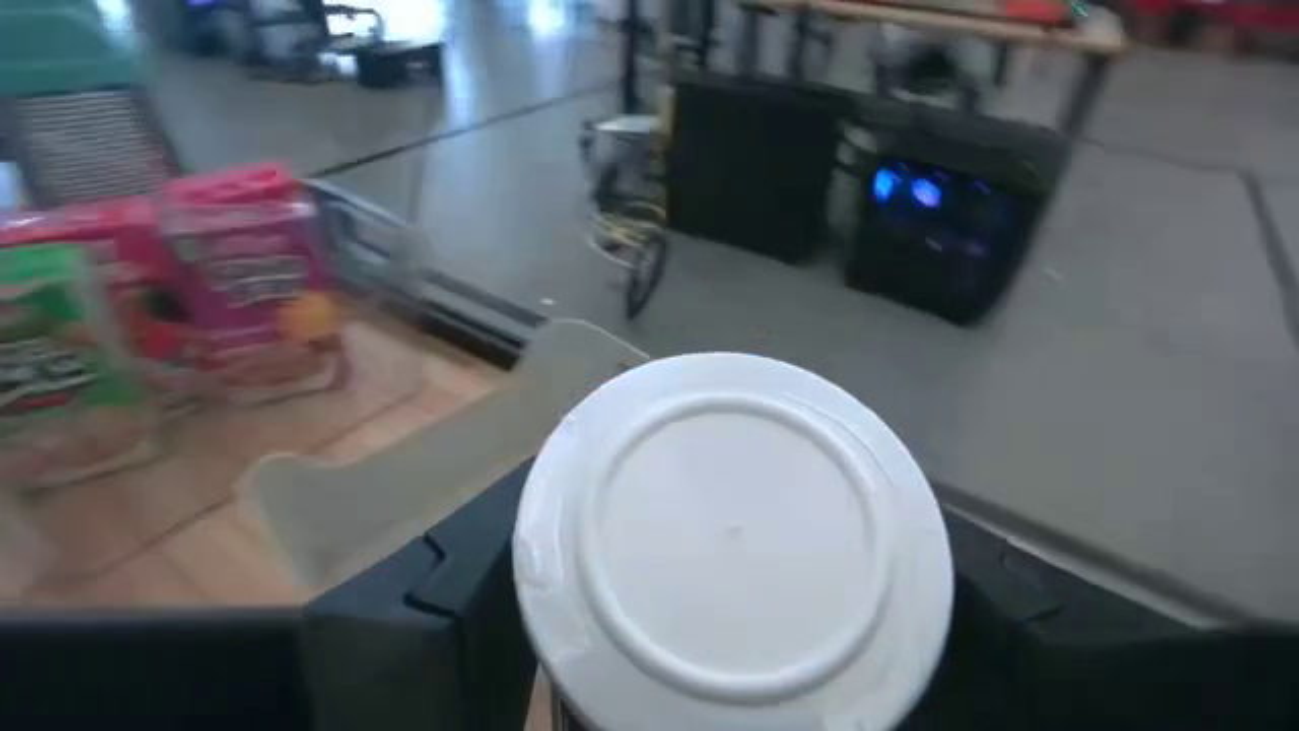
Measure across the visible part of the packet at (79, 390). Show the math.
Actual span ≈ 12.3 cm
Edge pixels: (79, 248), (79, 478)
Apparent span = 478 − 248 = 230 px
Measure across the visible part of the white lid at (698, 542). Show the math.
Actual span ≈ 4.7 cm
Edge pixels: (514, 542), (946, 542)
Apparent span = 946 − 514 = 432 px
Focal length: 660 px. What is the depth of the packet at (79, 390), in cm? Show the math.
Distance = focal length × actual span / apparent span = 660 × 12.3 / 230 = 35.3 cm
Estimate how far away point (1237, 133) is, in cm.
396.4
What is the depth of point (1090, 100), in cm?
209.4
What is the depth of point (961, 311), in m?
2.204
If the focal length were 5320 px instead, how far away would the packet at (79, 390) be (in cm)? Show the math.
Distance = focal length × actual span / apparent span = 5320 × 12.3 / 230 = 284.5 cm
